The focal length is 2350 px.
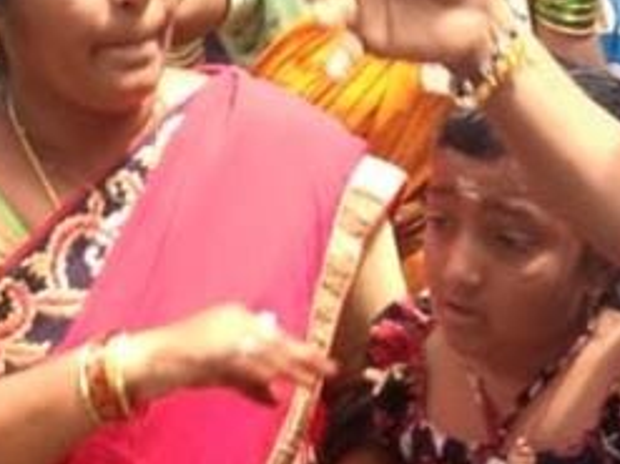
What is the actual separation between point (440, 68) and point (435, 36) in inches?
3.2

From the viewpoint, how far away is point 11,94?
96.4 inches

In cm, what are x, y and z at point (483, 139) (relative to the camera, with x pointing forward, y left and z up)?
(240, -18, 9)

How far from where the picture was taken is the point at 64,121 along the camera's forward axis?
7.89 ft

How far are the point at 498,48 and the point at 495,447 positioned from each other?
538mm

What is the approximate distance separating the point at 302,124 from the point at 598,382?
0.40 meters

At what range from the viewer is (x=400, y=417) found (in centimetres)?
253

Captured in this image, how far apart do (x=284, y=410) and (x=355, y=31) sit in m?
0.45

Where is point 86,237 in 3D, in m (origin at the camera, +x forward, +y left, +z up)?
(2.34, 0.22, -0.01)

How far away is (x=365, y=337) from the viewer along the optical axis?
2.55 metres

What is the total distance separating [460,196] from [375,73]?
518 mm

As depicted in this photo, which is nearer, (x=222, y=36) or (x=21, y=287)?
(x=21, y=287)

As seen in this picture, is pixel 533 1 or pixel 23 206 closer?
pixel 23 206

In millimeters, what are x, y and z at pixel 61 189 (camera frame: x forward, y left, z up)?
(2379, 252, 43)

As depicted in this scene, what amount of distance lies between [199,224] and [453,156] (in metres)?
0.29

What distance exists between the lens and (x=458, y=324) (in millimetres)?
2450

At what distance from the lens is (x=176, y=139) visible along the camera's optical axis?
2.40 meters

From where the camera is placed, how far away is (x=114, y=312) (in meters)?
2.29

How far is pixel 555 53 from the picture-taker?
2976 mm

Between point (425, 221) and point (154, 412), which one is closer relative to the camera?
point (154, 412)

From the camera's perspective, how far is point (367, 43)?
7.00 ft
